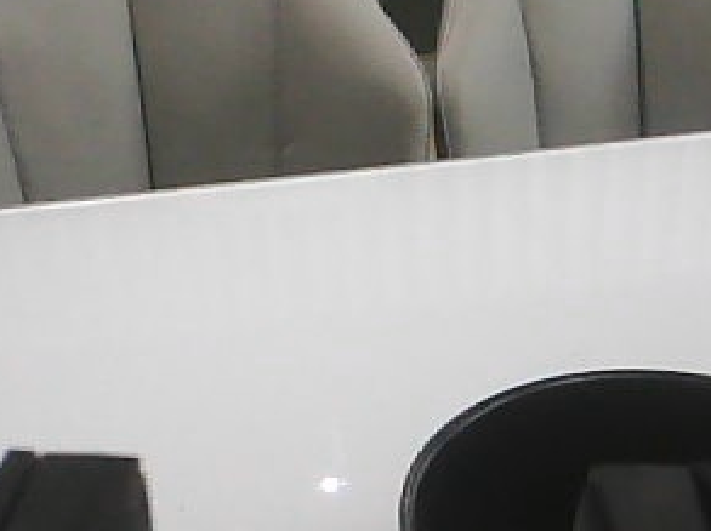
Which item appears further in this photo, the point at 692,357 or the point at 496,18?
the point at 496,18

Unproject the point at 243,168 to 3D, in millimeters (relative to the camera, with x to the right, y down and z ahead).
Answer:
(-102, -89, 1098)

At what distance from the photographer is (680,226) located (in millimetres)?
768

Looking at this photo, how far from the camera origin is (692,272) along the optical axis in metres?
0.709

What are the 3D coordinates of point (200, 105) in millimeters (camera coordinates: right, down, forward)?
(-141, -145, 1087)

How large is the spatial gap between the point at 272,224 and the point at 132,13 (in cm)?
37.5

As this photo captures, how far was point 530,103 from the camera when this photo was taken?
44.51 inches

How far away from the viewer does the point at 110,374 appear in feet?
2.056

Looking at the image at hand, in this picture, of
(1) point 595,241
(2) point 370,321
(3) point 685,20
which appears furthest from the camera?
(3) point 685,20

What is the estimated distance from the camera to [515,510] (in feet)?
1.462

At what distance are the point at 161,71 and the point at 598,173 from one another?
43.3 cm

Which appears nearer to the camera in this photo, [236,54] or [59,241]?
[59,241]

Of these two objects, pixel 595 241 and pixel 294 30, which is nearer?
pixel 595 241

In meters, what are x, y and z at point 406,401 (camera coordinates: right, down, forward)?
(0.025, 0.067, 0.592)

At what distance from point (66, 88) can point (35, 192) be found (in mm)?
95

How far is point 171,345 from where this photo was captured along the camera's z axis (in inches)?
25.73

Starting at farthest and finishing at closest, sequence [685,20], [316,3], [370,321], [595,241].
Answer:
[685,20]
[316,3]
[595,241]
[370,321]

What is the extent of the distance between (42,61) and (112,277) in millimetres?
380

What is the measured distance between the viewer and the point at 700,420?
439 millimetres

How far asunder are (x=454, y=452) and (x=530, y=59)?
0.774 meters

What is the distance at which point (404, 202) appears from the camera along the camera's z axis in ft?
2.687

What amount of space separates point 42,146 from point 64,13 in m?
0.117

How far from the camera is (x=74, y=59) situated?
1.052m
